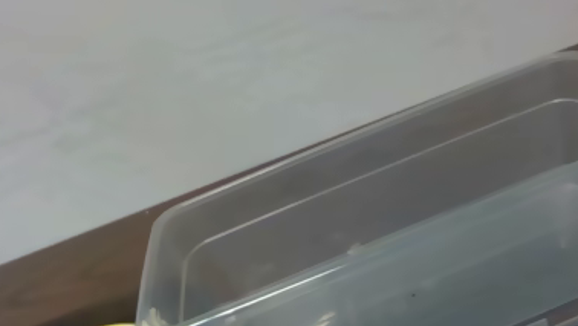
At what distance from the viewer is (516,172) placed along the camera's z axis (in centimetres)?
38.0

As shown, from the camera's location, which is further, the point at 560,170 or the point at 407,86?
the point at 407,86

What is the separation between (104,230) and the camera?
625 millimetres

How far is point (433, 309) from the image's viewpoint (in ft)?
0.889

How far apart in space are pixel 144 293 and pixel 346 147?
0.533ft

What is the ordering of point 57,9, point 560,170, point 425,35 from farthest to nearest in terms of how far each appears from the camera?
point 425,35, point 57,9, point 560,170

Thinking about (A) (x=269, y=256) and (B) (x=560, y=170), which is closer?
(B) (x=560, y=170)

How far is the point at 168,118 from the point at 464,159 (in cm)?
35.9

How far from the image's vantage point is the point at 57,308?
50.2 cm

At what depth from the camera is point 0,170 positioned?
60.2 cm

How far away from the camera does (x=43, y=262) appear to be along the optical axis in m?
0.608

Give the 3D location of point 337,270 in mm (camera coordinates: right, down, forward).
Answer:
(24, 53, 242)

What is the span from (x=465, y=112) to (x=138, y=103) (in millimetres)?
381

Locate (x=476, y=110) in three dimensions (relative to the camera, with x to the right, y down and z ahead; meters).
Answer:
(0.137, -0.038, 0.357)

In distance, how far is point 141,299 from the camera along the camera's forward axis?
271mm

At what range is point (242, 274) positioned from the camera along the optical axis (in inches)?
14.57

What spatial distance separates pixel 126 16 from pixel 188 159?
0.576ft

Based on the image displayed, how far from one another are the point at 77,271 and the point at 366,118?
38.0cm

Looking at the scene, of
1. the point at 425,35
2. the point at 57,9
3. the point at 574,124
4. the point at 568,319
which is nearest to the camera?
the point at 568,319

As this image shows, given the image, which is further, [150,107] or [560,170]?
[150,107]

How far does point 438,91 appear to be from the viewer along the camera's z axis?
614 mm

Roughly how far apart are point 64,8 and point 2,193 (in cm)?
23.7

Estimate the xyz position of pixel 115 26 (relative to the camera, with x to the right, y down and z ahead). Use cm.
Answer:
(-18.6, -14.6, 55.5)
